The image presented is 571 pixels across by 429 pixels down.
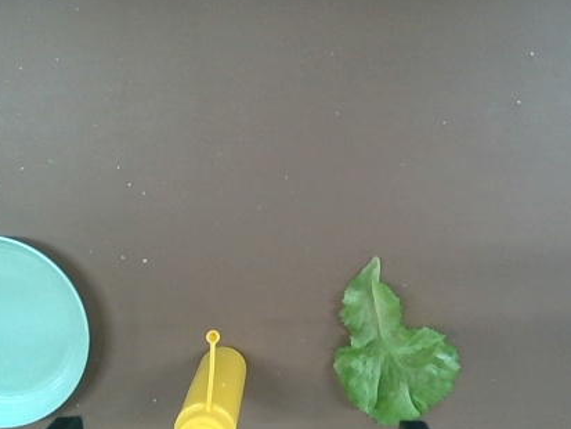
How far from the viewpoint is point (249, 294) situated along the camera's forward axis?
0.538m

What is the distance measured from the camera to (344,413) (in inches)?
21.58

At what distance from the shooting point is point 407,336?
52.7 centimetres

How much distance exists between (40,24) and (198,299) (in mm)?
307

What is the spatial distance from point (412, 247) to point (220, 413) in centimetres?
24.8

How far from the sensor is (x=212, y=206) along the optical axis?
53.0cm

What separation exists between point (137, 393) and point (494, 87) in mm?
471

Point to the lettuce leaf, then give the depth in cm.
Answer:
[393,353], 53.0 cm

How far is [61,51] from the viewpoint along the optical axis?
519mm

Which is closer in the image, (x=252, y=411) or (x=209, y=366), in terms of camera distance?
(x=209, y=366)

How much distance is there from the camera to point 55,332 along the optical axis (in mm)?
537

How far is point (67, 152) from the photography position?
1.731 feet

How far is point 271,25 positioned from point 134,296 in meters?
0.299

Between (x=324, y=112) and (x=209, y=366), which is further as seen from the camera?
(x=324, y=112)

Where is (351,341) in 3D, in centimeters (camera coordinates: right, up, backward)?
(6.6, -12.7, -53.2)

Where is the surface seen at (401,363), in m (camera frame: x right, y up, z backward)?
(0.117, -0.150, -0.532)

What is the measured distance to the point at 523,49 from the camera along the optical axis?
0.513 metres
